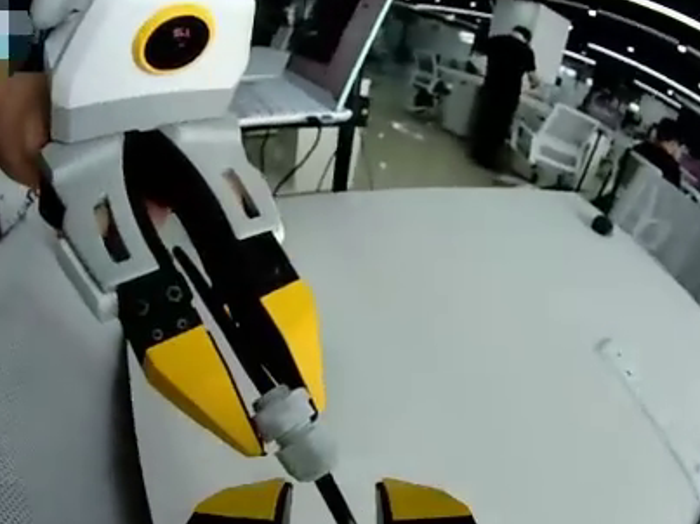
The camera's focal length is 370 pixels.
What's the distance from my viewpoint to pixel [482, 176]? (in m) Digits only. 3.027
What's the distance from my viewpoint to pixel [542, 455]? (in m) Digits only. 0.295
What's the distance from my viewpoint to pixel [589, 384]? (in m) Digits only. 0.381
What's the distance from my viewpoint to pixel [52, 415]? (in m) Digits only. 0.199
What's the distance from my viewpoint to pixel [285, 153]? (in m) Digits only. 2.176
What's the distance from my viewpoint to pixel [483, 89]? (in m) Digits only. 3.121
